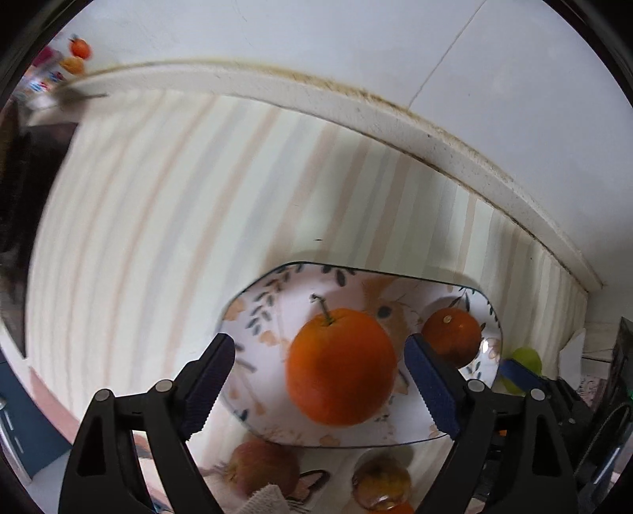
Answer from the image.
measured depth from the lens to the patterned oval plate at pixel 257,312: 18.6 centimetres
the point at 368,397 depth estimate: 13.3 centimetres
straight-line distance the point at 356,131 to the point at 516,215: 22.9 centimetres
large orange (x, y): 341,365
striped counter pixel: 158,206
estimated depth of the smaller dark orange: 16.1 centimetres
